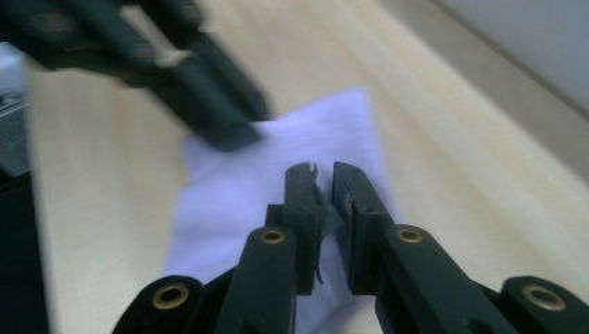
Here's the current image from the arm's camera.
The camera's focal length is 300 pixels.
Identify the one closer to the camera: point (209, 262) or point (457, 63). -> Point (209, 262)
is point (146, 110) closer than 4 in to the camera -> No
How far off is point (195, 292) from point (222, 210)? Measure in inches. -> 3 in
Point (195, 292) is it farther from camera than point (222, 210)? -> No
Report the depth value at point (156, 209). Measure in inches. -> 6 in
